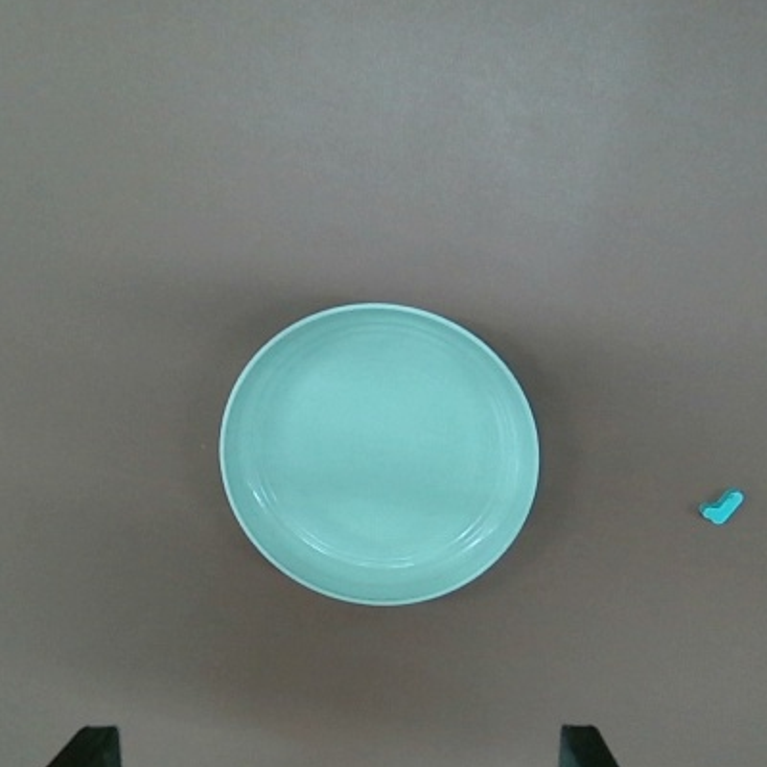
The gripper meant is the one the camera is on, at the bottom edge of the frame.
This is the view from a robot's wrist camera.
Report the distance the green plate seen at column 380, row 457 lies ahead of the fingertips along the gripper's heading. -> Roughly 31.7 cm.
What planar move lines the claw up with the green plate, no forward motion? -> Move 0.4 cm right and 3.7 cm up.
